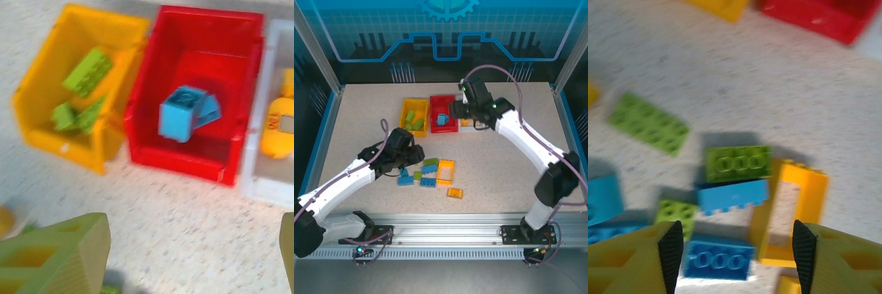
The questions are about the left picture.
How far across, left or right, is the blue brick at (183, 112) from the jaws?
Should be 0.9 centimeters left.
How much reach is still needed along the approach axis to get level with the blue brick at (183, 112)?
19.4 centimeters forward.
